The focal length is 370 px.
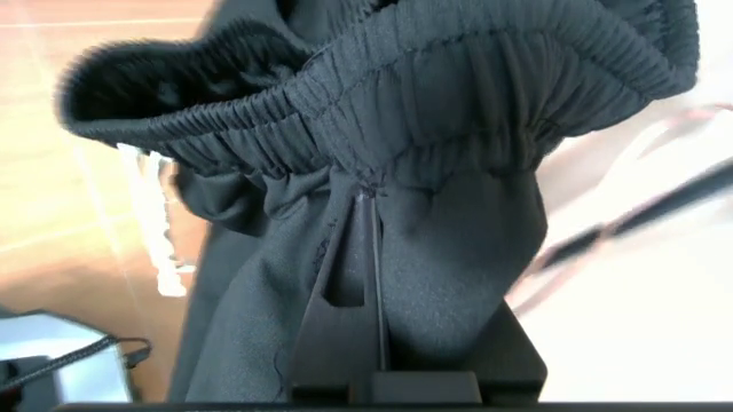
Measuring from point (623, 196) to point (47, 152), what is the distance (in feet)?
4.892

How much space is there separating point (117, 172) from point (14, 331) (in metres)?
0.563

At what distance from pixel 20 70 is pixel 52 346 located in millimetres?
947

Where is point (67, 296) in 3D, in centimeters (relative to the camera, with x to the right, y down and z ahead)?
(-77.5, 23.6, 93.1)

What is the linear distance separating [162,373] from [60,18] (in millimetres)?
1276

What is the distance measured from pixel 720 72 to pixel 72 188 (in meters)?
1.482

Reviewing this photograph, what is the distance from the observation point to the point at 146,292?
1.028 meters

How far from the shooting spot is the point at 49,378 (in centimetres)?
69.1

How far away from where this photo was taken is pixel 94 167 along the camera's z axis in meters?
1.101

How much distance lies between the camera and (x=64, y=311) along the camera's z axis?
36.08 inches

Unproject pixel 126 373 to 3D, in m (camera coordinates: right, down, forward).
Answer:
(-0.501, 0.352, 0.754)

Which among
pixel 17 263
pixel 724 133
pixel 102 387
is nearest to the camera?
pixel 724 133

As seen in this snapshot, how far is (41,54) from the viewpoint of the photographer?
46.57 inches

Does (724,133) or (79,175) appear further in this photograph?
(79,175)

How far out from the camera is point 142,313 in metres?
1.002

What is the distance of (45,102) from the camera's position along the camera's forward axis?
1.116m

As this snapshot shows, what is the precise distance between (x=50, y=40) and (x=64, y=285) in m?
0.868

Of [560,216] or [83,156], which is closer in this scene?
[560,216]

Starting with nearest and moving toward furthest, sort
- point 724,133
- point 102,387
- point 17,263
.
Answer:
point 724,133 → point 102,387 → point 17,263

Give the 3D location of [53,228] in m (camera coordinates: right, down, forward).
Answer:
(-0.854, 0.060, 0.981)

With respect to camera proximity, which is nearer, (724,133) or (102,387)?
(724,133)

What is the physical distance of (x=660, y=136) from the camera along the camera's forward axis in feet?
2.053

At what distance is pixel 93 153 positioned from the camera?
1.118 m
